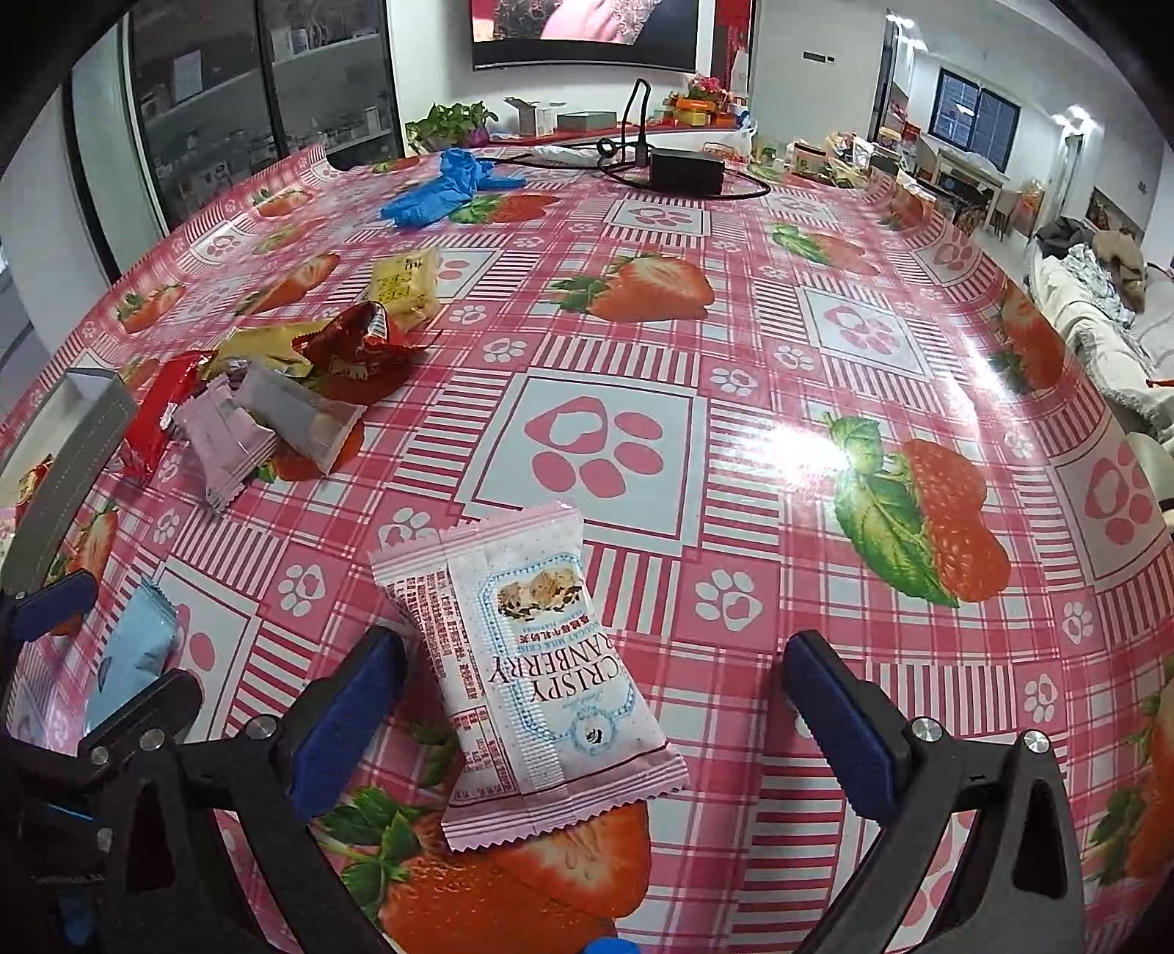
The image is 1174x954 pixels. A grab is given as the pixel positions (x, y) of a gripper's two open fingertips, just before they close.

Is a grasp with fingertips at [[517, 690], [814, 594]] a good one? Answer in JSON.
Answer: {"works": false, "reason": "finger_hits_object"}

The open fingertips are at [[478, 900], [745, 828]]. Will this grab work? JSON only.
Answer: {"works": false, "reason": "misses"}

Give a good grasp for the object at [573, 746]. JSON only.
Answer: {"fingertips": [[409, 703], [649, 623]]}

